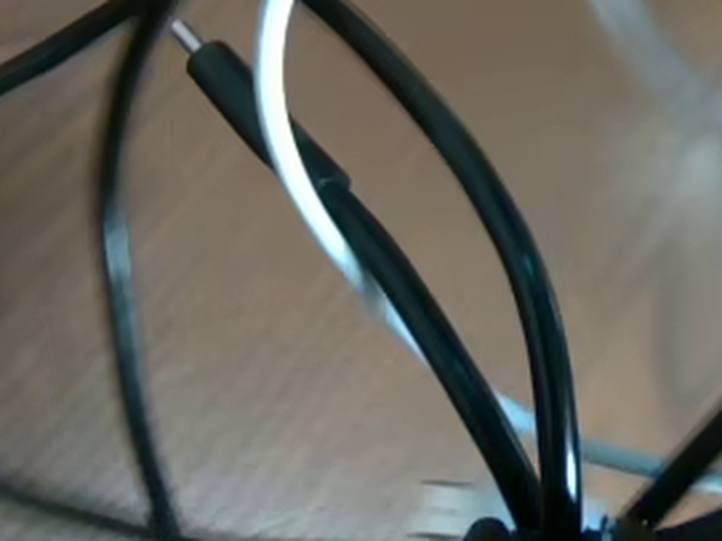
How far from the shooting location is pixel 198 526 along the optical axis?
198mm

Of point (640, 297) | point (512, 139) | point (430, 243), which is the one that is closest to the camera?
point (430, 243)

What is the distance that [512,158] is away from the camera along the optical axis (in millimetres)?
262

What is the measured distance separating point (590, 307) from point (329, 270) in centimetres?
9.6

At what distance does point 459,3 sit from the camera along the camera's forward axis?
258 millimetres

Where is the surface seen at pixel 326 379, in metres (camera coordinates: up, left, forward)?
(-0.027, 0.007, 0.219)

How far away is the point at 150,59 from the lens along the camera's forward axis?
20.5 cm

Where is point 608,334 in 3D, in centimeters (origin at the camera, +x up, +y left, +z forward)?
(-2.1, -8.1, 27.6)

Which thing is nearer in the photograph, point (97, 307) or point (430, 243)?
point (97, 307)

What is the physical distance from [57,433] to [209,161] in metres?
0.066

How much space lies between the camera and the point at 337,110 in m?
0.230

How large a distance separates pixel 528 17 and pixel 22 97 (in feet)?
0.498

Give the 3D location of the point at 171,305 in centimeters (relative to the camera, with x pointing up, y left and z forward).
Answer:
(-0.7, 3.9, 20.1)

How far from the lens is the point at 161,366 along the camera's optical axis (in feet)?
0.652

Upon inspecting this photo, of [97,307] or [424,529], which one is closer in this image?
[97,307]

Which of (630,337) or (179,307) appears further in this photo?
(630,337)

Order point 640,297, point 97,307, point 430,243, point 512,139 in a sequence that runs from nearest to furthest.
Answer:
1. point 97,307
2. point 430,243
3. point 512,139
4. point 640,297

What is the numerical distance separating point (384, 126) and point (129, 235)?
74mm

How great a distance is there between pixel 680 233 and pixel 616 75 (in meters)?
0.062

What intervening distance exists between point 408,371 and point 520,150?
80 millimetres

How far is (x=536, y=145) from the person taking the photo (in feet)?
0.881

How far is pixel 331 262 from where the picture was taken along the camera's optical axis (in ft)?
0.734

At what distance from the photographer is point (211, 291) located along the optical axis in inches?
8.14
